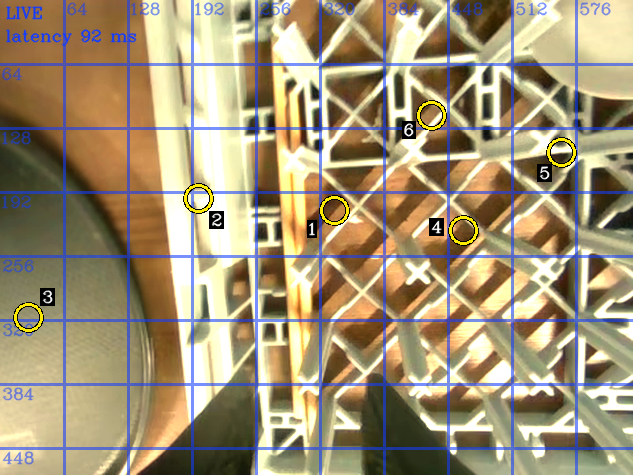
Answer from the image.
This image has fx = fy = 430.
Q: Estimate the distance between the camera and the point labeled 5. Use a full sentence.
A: From the viewpoint of this photo, the point labeled 5 is 25.1cm away.
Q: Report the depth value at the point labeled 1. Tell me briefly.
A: The camera depth at the point labeled 1 is 28.2cm.
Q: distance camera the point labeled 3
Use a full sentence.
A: The camera sees the point labeled 3 at a depth of 32.4cm.
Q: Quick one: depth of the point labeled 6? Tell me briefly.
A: The camera is separated from the point labeled 6 by 26.1cm.
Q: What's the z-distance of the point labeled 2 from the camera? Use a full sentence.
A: Seen from the camera, the point labeled 2 lies at a depth of 21.2cm.
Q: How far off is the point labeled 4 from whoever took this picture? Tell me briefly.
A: The point labeled 4 lies at roughly 27.7cm from the camera.
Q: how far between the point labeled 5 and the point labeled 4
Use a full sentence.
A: The distance from the point labeled 5 to the point labeled 4 is 7.1cm.
